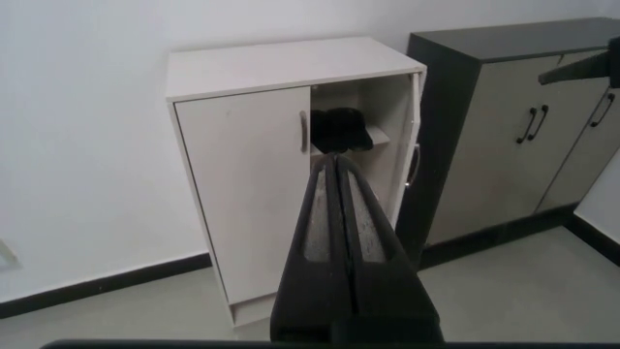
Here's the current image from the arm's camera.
Q: Let me know how far beyond the white cabinet @ (290, 63) the black slippers @ (338, 128) sits along the viewing direction. [metres]
A: Roughly 0.20 m.
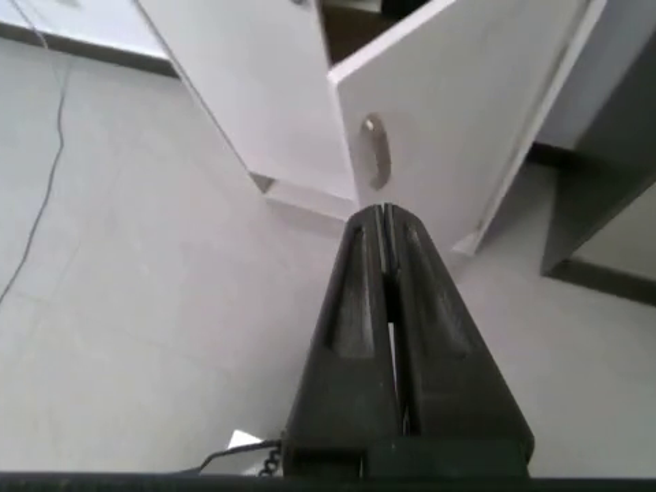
Q: Let me know how far beyond pixel (619, 342) pixel (88, 409) sits along the viewing direction. [metres]
A: Roughly 0.21 m.
